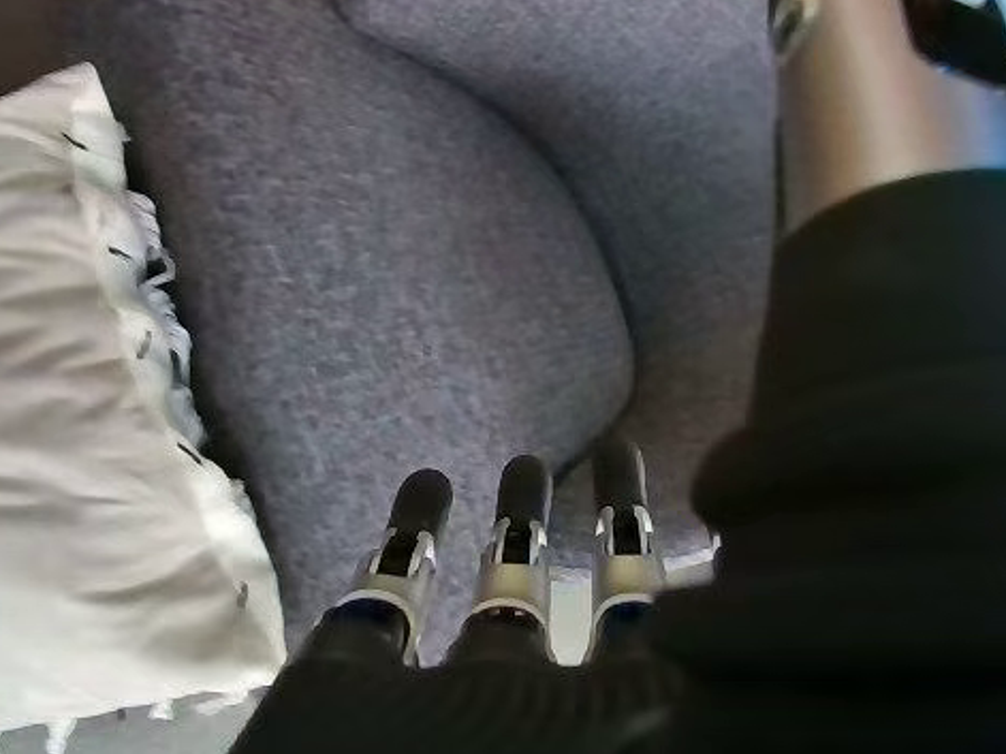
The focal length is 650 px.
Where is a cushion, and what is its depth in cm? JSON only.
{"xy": [41, 456], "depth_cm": 33.9}
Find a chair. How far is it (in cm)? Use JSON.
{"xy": [428, 218], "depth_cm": 58.1}
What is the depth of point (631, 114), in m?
0.85
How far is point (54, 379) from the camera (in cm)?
35.1
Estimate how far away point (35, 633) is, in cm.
33.4
